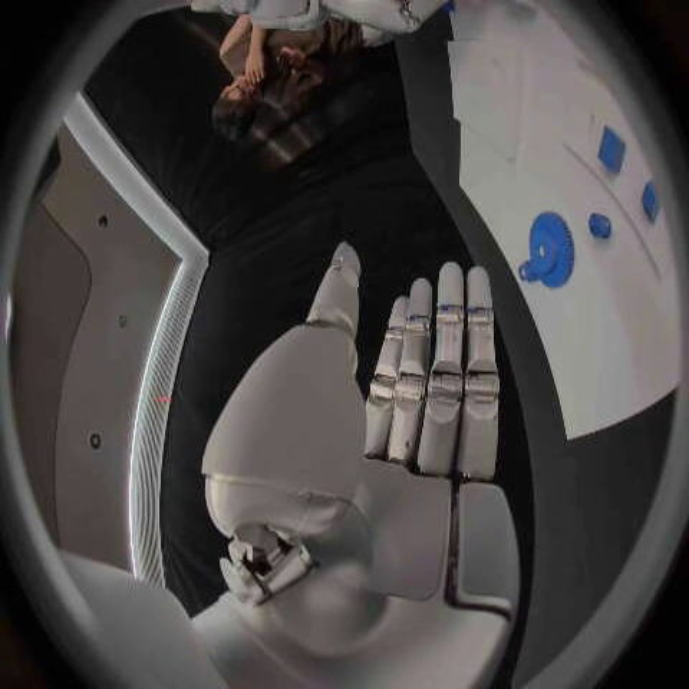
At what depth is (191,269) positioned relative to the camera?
4.466 ft

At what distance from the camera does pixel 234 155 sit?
925 millimetres

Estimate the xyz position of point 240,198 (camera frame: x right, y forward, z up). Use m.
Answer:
(-0.803, 1.178, 0.881)

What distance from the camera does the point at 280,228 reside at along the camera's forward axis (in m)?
1.141

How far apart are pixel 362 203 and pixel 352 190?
137 millimetres

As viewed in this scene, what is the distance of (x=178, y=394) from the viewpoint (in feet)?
3.672

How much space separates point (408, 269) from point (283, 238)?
2.559ft

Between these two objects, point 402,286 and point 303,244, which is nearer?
point 402,286

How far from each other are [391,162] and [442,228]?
550 mm

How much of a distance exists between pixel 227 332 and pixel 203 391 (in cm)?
34.0

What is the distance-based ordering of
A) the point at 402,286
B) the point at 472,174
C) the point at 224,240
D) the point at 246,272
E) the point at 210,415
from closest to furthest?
1. the point at 472,174
2. the point at 402,286
3. the point at 210,415
4. the point at 246,272
5. the point at 224,240

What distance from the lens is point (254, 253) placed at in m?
1.178

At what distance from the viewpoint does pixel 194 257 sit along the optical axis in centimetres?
138.6

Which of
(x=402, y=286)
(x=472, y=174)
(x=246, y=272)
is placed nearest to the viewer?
(x=472, y=174)

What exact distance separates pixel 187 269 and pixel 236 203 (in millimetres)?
661

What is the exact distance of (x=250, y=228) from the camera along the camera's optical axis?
4.311ft

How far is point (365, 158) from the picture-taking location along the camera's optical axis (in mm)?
984

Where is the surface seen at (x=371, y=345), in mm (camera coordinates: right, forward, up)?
(84, 705, 2)

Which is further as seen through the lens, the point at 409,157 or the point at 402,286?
the point at 409,157

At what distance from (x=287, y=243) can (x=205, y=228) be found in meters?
1.006

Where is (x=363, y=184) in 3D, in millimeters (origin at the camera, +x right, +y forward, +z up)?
(92, 975, 740)

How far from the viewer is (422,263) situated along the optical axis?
71.6 centimetres

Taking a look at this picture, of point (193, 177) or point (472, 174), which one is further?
point (193, 177)
